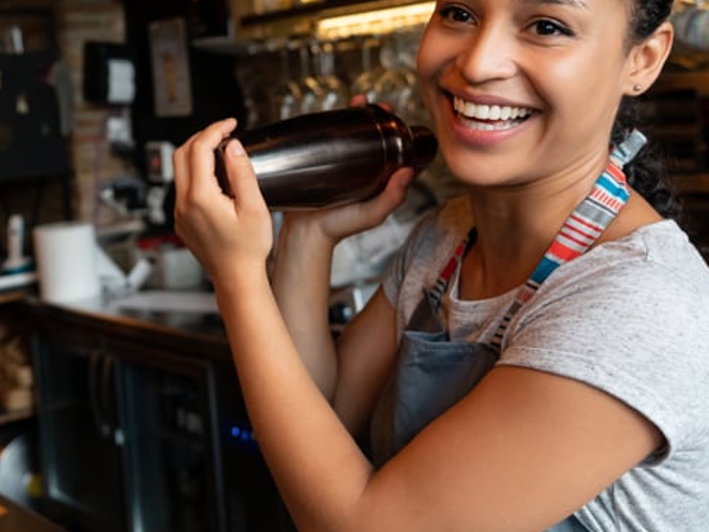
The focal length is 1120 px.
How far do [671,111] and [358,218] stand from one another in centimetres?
130

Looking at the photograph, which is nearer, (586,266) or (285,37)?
(586,266)

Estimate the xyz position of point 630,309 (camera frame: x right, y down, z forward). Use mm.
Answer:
(241, 37, 1056)

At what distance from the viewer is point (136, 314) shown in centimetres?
331

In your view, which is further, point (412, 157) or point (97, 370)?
point (97, 370)

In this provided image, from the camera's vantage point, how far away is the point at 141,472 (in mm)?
3482

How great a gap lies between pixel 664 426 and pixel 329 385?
0.57 metres

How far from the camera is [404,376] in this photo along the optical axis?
1.28m

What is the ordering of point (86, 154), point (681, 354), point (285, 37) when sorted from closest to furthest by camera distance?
point (681, 354), point (285, 37), point (86, 154)

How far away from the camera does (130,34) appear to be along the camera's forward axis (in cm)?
439

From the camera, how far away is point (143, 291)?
370 cm

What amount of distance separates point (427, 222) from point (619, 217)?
37 centimetres

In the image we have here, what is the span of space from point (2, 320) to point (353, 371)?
318 centimetres

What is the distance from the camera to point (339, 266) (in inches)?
117

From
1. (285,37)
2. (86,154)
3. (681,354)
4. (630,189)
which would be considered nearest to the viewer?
(681,354)

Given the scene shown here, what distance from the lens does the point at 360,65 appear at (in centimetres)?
362

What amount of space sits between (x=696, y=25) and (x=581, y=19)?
4.88ft

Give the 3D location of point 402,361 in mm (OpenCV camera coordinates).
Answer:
(51, 106, 1282)

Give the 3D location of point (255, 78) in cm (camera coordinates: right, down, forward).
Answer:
(-35, -67, 398)

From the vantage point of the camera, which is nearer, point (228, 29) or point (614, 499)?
point (614, 499)

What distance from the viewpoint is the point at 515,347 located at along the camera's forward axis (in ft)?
3.51

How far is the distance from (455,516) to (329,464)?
13cm

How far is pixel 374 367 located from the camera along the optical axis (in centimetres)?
149
